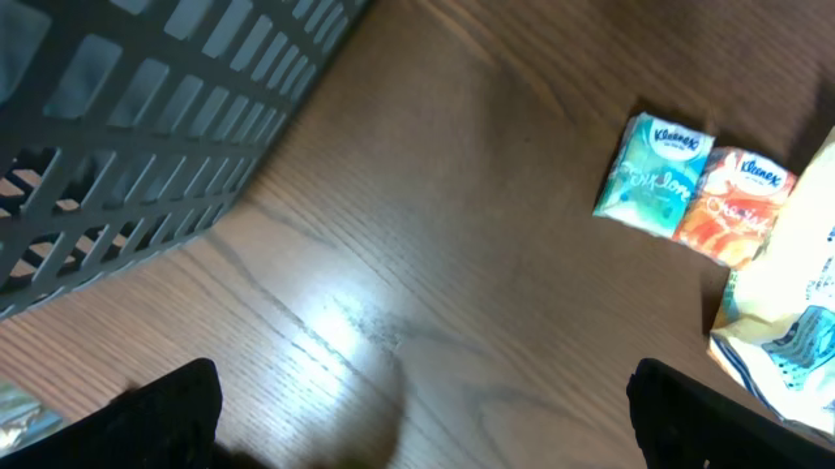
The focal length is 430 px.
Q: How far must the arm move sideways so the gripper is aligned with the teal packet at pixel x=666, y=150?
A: Right by 16.5 cm
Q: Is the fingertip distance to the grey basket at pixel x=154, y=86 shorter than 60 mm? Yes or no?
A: No
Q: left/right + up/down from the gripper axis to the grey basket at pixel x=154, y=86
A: Left by 9.5 cm; up by 5.4 cm
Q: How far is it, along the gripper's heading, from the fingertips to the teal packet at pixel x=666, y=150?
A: 20.8 cm
